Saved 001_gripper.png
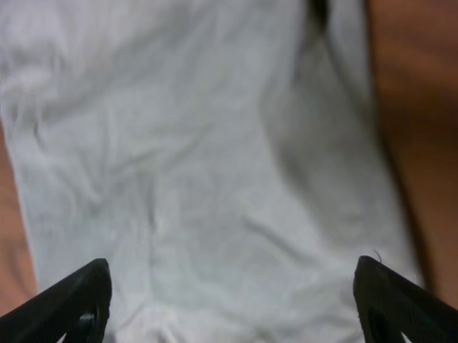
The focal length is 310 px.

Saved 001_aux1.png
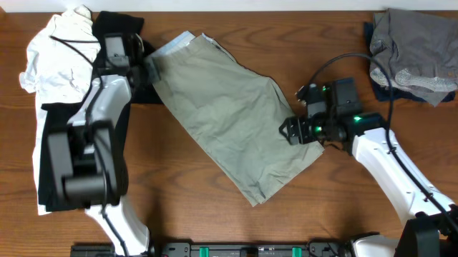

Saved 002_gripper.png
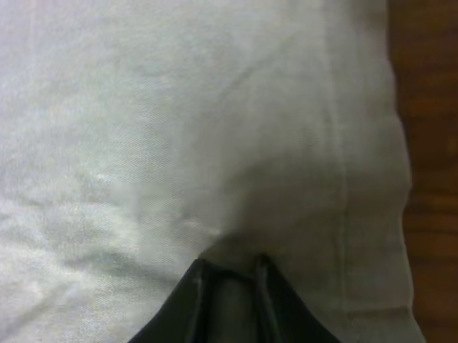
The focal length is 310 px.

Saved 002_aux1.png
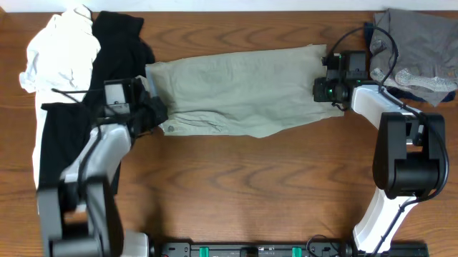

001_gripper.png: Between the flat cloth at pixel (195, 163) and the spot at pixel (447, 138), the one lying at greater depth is the flat cloth at pixel (195, 163).
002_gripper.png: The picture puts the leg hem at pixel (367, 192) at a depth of 10 centimetres.
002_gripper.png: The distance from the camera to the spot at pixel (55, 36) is 13 centimetres.
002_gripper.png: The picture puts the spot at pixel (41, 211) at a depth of 12 centimetres.
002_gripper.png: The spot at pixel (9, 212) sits 13 centimetres from the camera.
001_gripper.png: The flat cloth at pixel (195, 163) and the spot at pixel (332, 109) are 10 centimetres apart.
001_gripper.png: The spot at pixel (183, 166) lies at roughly 22 centimetres from the camera.
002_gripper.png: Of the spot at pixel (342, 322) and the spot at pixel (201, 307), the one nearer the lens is the spot at pixel (201, 307).
